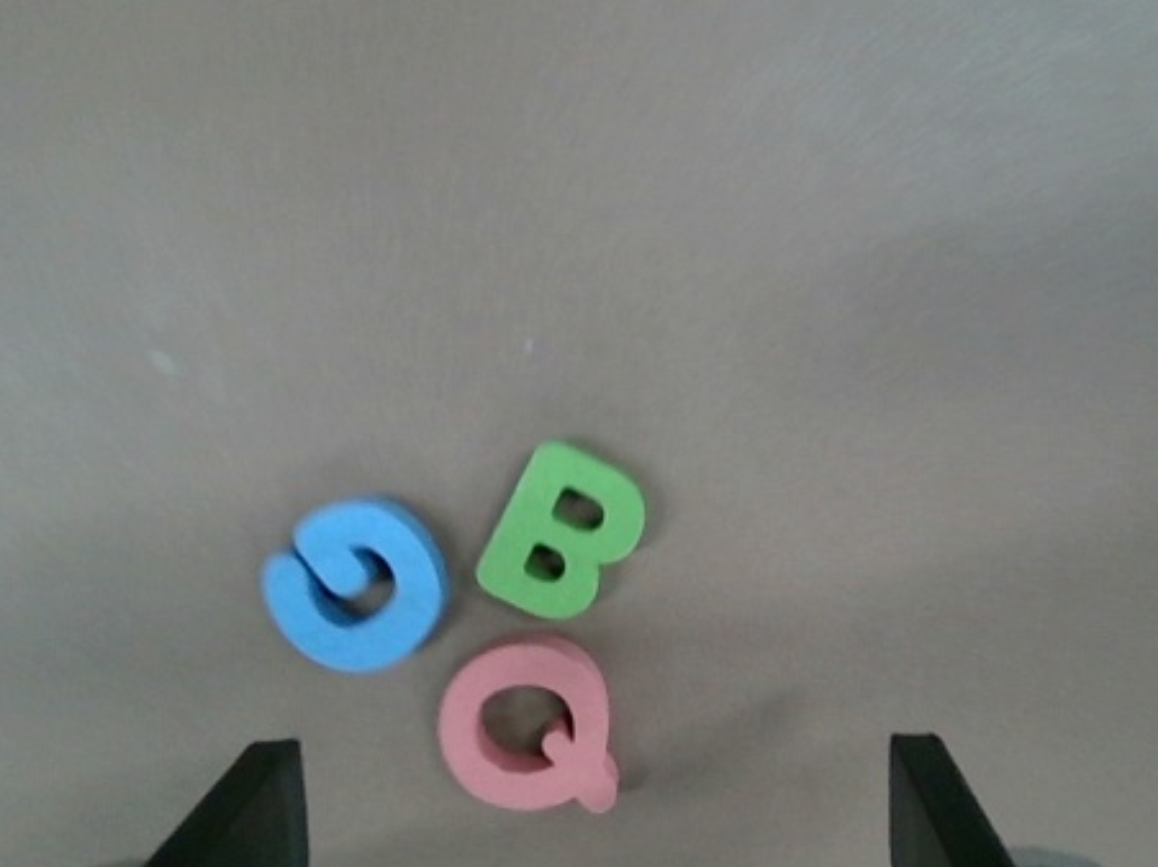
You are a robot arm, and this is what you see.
Not the length, the width: how wide is the small green foam letter at (573, 519)?
The width across the small green foam letter at (573, 519) works out to 2 cm.

Can you tell how far the small green foam letter at (573, 519) is from the camera?
The small green foam letter at (573, 519) appears at a camera distance of 19 cm.

